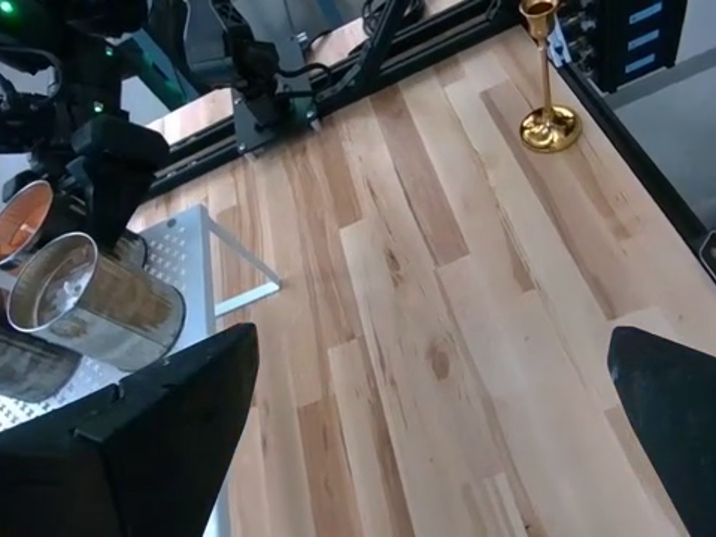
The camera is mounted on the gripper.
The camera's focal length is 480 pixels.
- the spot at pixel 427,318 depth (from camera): 19 inches
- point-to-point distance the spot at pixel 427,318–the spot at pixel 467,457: 5 inches
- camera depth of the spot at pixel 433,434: 17 inches
